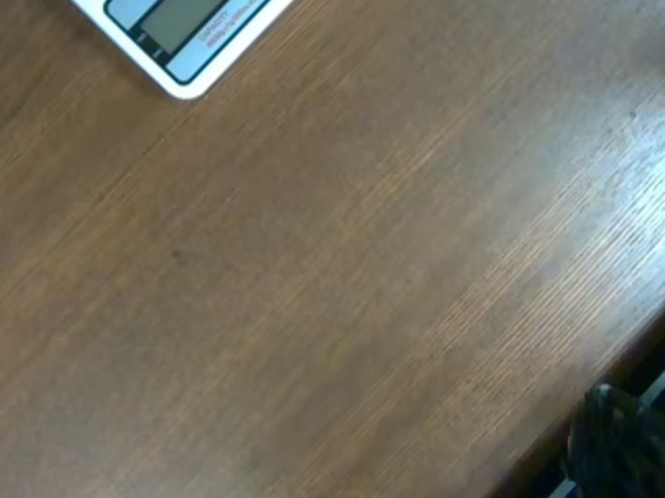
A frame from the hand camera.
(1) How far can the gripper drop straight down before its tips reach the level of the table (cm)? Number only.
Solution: 24.8
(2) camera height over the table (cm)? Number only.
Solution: 34.4
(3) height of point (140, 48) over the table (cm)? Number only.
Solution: 1.9
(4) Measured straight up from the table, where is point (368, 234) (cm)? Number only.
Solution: 0.0
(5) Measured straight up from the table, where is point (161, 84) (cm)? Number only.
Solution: 1.6
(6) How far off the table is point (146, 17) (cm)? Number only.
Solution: 2.0
